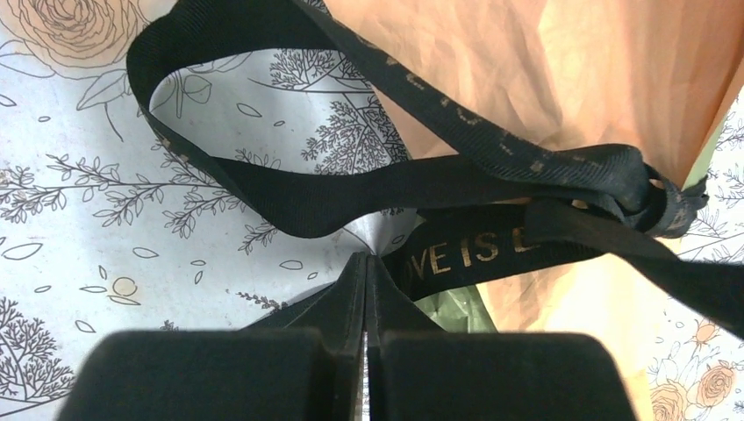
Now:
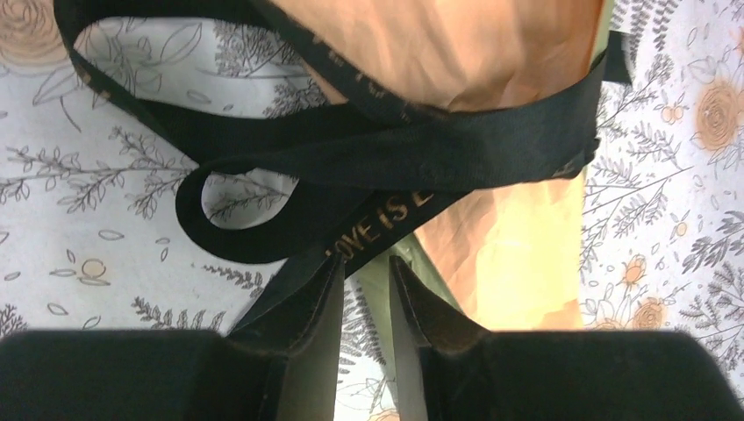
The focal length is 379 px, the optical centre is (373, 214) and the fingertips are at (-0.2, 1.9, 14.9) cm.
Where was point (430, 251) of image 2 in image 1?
[492, 307]
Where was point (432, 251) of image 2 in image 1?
[495, 308]
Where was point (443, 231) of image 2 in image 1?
[510, 287]
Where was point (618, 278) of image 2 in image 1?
[687, 336]
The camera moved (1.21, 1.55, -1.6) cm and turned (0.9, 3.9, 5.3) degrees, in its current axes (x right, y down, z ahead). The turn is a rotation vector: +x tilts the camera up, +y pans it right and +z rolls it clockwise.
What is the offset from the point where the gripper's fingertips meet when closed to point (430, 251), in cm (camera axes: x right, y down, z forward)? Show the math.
In image 1: (492, 307)
Lens distortion: small
Corrected for the turn = (492, 307) rotated by (-0.9, -3.9, -5.3) degrees = (473, 301)
Disparity in y = 301 - 251 = 50 px
Pixels from centre = 301 - 214 = 87 px
Depth = (focal length × move down - pixels from centre × move ahead) / disparity = (379 × 1.55 - 87 × (-1.6)) / 50 = (587.45 - (-139.2)) / 50 = 726.65 / 50 = 14.5 cm
Right of the camera = (x - centre x) × depth / focal length = (430 - 373) × 14.5 / 379 = 2.2 cm
Down from the camera = (y - centre y) × depth / focal length = (251 - 214) × 14.5 / 379 = 1.4 cm
From the fingertips = (right, down, depth) - fingertips = (2.2, 1.4, 14.5) - (-0.2, 1.9, 14.9) = (2.4, -0.5, -0.4) cm
Would closing now pinch that exact spot? maybe
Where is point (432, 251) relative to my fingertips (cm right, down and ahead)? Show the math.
In image 1: (495, 308)
Lens distortion: small
Corrected for the turn = (495, 308) rotated by (-0.9, -3.9, -5.3) degrees = (476, 302)
Disparity in y = 302 - 251 = 51 px
Pixels from centre = 302 - 214 = 88 px
Depth = (focal length × move down - pixels from centre × move ahead) / disparity = (379 × 1.55 - 88 × (-1.6)) / 51 = (587.45 - (-140.8)) / 51 = 728.25 / 51 = 14.3 cm
Right of the camera = (x - centre x) × depth / focal length = (432 - 373) × 14.3 / 379 = 2.2 cm
Down from the camera = (y - centre y) × depth / focal length = (251 - 214) × 14.3 / 379 = 1.4 cm
From the fingertips = (right, down, depth) - fingertips = (2.2, 1.4, 14.3) - (-0.2, 1.9, 14.9) = (2.4, -0.5, -0.6) cm
Would closing now pinch that exact spot? maybe
